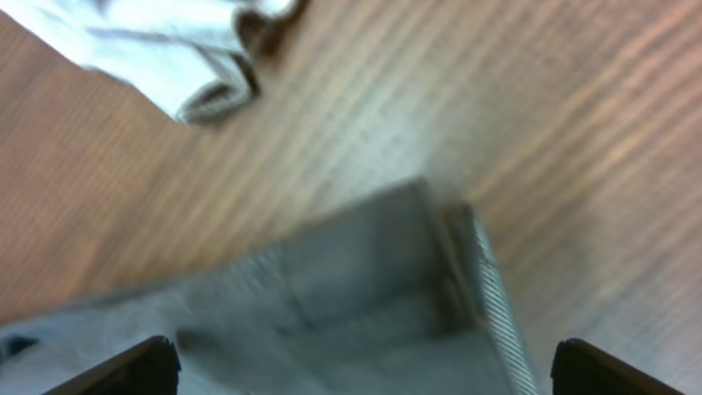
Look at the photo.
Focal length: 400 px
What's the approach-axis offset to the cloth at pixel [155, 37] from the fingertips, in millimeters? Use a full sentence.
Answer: The forward distance from the fingertips along the gripper's axis to the cloth at pixel [155, 37] is 107mm.
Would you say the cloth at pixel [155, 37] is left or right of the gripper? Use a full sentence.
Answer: To reach the cloth at pixel [155, 37], the hand has to go left.
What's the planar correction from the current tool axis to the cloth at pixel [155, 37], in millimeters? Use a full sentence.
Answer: To center the cloth at pixel [155, 37] on the tool axis, the gripper moves 87mm to the left and 69mm up.
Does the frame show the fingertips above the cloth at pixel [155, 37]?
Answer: No.
